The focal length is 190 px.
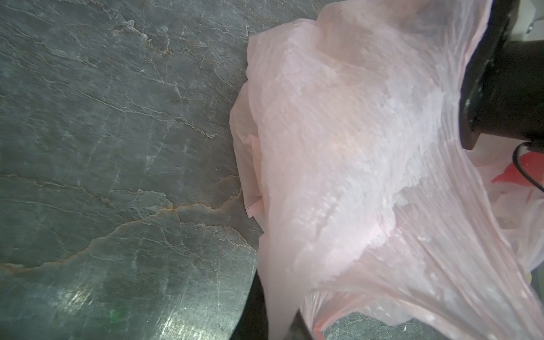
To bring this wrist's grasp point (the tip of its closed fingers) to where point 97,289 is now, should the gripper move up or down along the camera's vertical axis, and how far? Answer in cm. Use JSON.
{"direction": "down", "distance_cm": 2.6}

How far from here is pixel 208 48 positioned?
192 mm

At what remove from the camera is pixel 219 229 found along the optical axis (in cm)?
16.3

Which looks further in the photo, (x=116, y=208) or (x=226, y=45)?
(x=226, y=45)

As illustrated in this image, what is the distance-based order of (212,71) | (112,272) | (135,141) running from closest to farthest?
(112,272), (135,141), (212,71)

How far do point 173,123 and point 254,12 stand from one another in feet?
0.538

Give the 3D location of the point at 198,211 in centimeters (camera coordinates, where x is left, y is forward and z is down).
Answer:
(6.1, 15.9, 3.8)

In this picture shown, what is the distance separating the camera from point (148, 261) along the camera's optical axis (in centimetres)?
13.7

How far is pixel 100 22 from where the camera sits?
0.153 m

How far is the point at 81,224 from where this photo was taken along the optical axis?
4.93 inches

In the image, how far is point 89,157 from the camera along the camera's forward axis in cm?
13.4

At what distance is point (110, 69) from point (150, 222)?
0.116 meters

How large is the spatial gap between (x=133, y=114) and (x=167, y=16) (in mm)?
98

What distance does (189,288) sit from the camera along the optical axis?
146 millimetres

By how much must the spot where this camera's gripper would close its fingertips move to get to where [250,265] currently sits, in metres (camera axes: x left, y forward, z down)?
(0.018, 0.075, 0.035)

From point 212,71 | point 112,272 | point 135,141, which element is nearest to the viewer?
point 112,272

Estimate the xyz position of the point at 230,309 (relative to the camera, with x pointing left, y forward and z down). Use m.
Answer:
(0.033, 0.155, 0.112)

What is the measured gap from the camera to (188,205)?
6.15 inches

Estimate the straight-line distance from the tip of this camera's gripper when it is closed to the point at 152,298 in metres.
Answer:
0.101

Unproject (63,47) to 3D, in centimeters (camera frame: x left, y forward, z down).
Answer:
(15.3, 13.9, -7.9)

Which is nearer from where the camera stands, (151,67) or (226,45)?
(151,67)

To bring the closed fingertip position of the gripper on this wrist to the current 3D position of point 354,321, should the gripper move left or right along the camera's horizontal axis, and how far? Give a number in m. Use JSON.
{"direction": "right", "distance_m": 0.090}

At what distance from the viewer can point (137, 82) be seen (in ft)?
0.514

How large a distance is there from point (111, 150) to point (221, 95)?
0.100 m

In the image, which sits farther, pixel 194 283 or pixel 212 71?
pixel 212 71

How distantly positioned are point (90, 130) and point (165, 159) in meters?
0.051

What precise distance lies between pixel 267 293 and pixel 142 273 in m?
0.110
